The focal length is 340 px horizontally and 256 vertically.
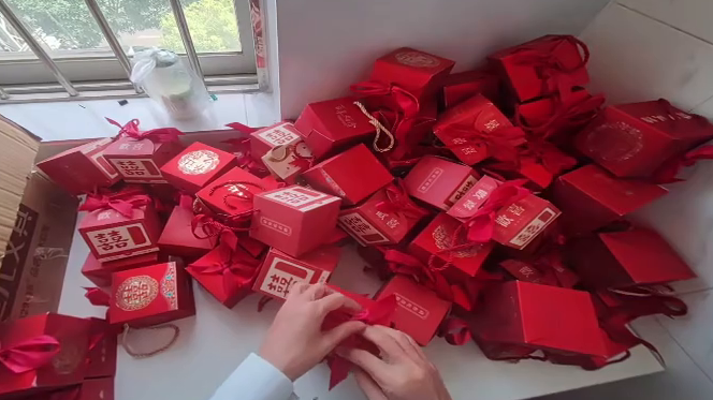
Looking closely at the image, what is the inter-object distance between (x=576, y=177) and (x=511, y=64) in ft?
0.758

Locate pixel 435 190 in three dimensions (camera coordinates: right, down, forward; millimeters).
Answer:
(119, -24, 551)

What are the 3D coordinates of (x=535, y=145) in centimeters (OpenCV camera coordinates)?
(26.1, -11.0, 53.3)

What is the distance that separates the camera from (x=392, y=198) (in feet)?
1.755

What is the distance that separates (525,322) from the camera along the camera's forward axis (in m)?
0.468

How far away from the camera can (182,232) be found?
54.4cm

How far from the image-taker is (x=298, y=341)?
1.116 ft

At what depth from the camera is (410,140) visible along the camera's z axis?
55.9cm

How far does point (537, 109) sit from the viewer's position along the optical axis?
52.1 centimetres

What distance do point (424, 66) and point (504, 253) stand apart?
42.8 centimetres

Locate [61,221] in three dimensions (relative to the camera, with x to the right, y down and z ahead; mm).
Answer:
(-548, 54, 577)

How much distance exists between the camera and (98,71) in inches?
23.21

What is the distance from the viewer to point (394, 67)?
18.44 inches

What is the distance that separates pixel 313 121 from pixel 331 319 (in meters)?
0.352

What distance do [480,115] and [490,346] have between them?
451mm

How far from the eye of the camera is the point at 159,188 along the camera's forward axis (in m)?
0.601

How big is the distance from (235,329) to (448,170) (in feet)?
1.621

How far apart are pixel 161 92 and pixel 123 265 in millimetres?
391
